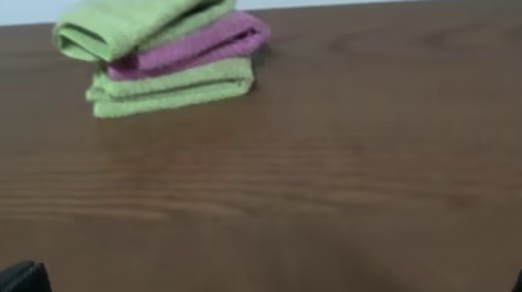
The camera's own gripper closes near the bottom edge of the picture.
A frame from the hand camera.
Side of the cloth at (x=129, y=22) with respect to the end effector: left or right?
left
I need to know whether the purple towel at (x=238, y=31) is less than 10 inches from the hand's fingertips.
no
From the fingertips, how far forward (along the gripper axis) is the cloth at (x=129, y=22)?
363 millimeters
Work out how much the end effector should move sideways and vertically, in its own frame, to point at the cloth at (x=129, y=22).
left by 130 millimeters, down by 48 millimeters
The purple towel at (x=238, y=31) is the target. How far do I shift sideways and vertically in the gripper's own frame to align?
left by 37 millimeters, down by 70 millimeters
